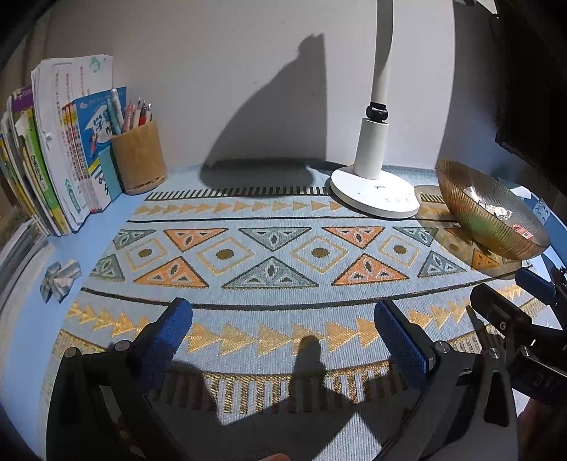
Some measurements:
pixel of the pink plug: Not found
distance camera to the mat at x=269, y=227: 25.8 centimetres
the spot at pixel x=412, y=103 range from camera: 30.9 centimetres
